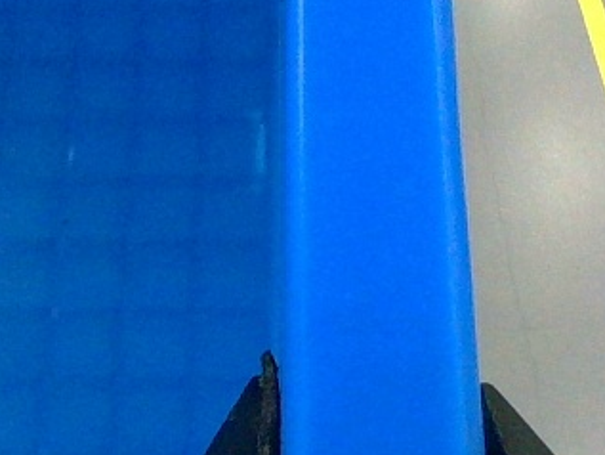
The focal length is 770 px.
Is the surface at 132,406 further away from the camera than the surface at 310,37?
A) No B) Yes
B
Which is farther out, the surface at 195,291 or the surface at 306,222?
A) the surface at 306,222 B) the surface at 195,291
B
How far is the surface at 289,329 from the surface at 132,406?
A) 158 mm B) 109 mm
A
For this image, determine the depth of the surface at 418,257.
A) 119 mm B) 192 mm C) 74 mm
C
